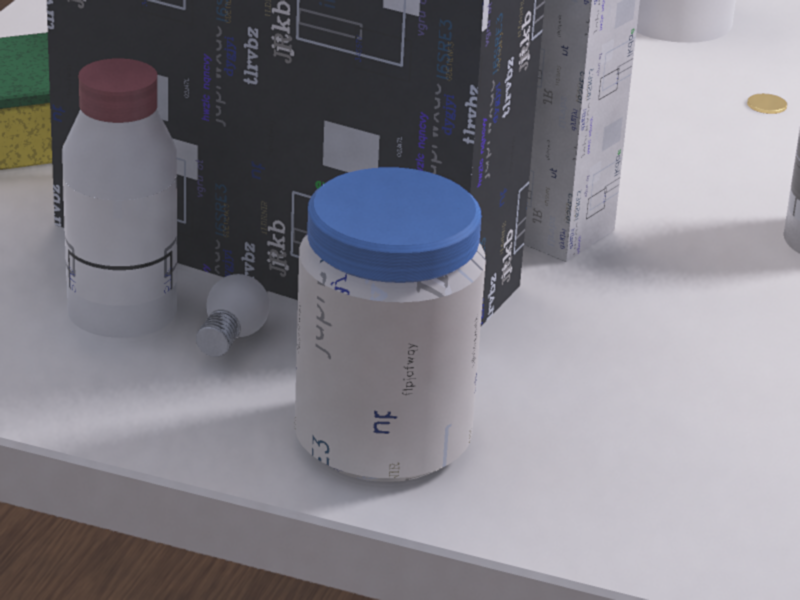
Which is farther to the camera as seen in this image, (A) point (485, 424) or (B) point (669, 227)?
(B) point (669, 227)

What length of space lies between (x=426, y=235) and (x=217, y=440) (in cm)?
12.5

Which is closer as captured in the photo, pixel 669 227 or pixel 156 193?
pixel 156 193

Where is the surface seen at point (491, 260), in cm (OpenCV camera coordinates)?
(3.7, -1.6, 90.9)

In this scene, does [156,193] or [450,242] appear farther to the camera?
[156,193]

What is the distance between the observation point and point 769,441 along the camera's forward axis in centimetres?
85.9

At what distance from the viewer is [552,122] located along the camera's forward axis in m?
0.94

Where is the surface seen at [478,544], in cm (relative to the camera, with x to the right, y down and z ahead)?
(2.8, 8.6, 79.4)

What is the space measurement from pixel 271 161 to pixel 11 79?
0.558 feet

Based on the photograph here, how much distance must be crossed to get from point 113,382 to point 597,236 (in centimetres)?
23.4

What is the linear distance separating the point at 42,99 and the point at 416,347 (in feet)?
0.96

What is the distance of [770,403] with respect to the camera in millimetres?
882

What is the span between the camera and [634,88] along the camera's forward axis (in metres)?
1.12

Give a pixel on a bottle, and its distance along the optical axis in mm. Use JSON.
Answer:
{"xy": [120, 204], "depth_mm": 869}

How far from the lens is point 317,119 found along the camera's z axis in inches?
34.83

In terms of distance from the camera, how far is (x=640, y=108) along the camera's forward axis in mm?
1103

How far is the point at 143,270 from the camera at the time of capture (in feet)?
2.91

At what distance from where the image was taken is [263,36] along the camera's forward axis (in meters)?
0.88

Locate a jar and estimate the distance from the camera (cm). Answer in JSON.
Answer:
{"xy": [388, 323], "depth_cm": 78.2}
